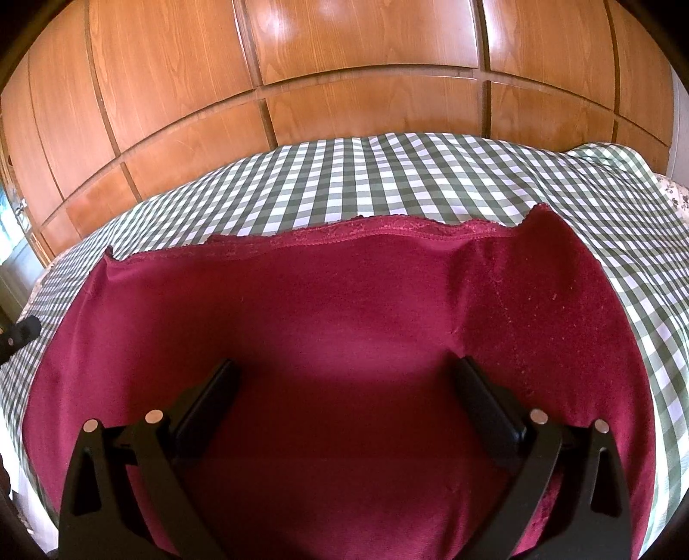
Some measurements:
please estimate depth for pixel 323,393
Roughly 11.2 cm.

In terms of distance from the camera, by what margin does pixel 523,200 exceed pixel 501,350?
Roughly 11.5 cm.

Give me the depth of pixel 399,143.
Roughly 35.9 cm.

Would you say pixel 439,115 sits under 90 cm away from the camera? True or false?
True.

Is pixel 233,225 nearer than 20 cm to the camera or not? True or false?
False.

Find the distance between pixel 323,393 and pixel 523,200.
Roughly 27.0 cm.

How far does the camera sit from pixel 361,96?
Roughly 36.7 cm.

